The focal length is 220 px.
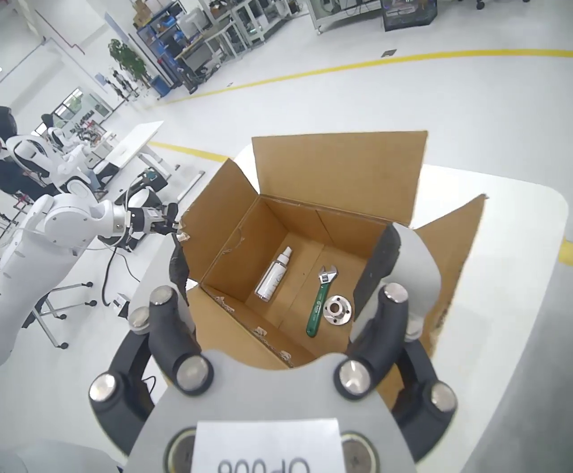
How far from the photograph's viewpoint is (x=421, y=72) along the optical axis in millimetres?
1581

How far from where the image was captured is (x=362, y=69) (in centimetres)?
198.6

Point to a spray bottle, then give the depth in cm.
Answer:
(272, 275), 50.5 cm

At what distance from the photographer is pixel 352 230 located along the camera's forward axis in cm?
37.4

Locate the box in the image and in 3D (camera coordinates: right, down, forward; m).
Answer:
(335,174), at (0.085, -0.080, 0.318)

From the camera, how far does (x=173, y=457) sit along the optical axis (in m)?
0.044

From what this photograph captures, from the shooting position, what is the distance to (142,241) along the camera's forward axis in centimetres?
214.9

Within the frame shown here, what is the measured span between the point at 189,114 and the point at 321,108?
8.987 ft

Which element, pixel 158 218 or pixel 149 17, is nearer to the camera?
pixel 158 218

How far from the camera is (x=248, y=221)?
0.463 meters

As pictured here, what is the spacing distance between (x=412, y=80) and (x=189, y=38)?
4.640 meters

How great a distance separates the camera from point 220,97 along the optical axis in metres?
3.428

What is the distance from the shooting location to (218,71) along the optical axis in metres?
4.340

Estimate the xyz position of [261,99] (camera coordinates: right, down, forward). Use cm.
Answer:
(-21.3, -163.2, 267.8)

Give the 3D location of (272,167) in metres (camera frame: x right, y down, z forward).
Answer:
(-0.011, -0.115, 0.406)

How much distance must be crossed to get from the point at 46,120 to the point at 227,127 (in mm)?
2963

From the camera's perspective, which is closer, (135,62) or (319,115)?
(319,115)

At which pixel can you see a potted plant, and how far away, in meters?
(128, 57), 4.426 meters

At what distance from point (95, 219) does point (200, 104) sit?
408.4 centimetres

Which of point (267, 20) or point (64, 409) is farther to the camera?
point (267, 20)
